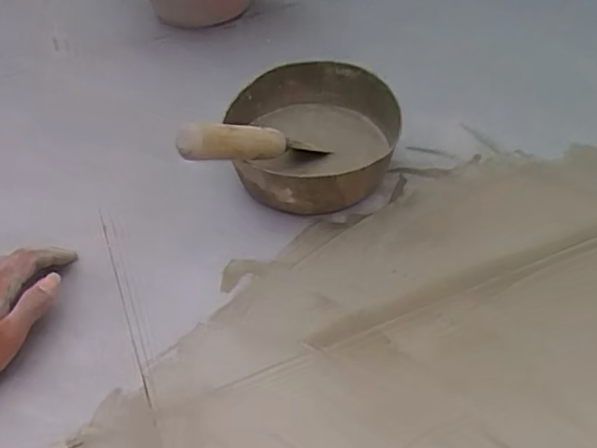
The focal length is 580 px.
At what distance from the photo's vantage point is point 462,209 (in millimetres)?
593

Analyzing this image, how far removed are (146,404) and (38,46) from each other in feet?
1.762

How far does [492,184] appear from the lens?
0.624 metres

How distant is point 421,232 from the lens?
0.575 metres

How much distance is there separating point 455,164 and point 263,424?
0.372m

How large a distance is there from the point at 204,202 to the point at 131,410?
0.796 ft

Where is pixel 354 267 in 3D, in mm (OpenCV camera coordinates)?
(52, 41, 542)

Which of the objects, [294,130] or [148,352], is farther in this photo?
[294,130]

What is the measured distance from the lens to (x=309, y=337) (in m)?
0.492

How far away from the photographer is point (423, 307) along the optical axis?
50.6cm

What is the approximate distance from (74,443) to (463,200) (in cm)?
42.4

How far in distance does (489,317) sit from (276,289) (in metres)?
0.188

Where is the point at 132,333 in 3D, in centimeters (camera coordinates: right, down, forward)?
(-14.2, 9.4, 49.6)

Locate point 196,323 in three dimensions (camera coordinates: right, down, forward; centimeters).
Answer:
(-8.9, 8.7, 51.0)

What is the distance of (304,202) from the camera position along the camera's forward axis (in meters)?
0.573

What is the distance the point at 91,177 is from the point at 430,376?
439mm

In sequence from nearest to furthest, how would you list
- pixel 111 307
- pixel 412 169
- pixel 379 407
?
pixel 379 407 → pixel 111 307 → pixel 412 169

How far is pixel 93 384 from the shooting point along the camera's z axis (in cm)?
46.6

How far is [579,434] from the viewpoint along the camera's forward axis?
1.386ft

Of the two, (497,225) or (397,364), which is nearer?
(397,364)

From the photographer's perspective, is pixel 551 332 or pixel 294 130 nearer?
pixel 551 332

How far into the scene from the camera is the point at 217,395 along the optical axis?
1.495ft

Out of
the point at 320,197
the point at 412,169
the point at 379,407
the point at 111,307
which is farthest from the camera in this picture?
the point at 412,169
